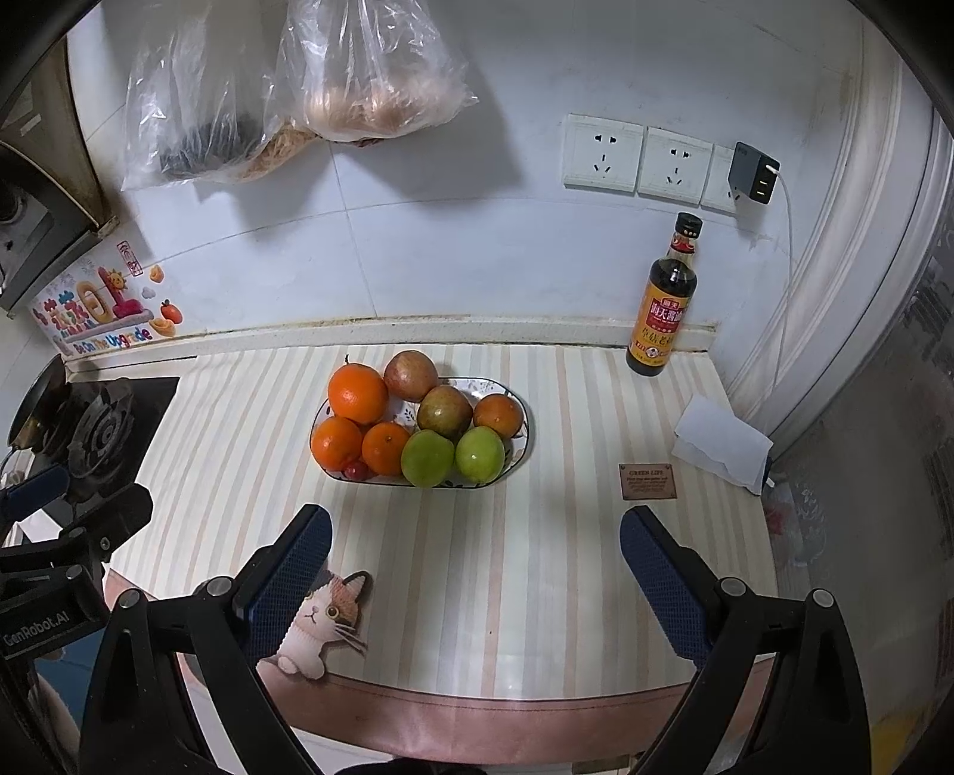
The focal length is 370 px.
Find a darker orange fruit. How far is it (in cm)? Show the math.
Pixel: (382, 448)
Edges: (378, 474), (390, 423)
Size in pixels = √((390 − 378)² + (474 − 423)²) = 52 px
Physical size ≈ 6.1 cm
Distance = focal length × physical size ÷ size in pixels = 370 × 6.1 ÷ 52 = 43.4 cm
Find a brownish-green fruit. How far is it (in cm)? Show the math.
Pixel: (445, 412)
Edges: (421, 402), (471, 420)
Size in pixels = √((471 − 421)² + (420 − 402)²) = 53 px
Physical size ≈ 6.3 cm
Distance = focal length × physical size ÷ size in pixels = 370 × 6.3 ÷ 53 = 44.0 cm
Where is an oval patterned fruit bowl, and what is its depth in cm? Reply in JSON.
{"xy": [402, 412], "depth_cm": 50.2}
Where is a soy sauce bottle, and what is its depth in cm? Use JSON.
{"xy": [671, 286], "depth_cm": 40.0}
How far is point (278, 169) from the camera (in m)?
0.353
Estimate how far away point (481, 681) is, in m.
0.302
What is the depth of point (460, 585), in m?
0.368
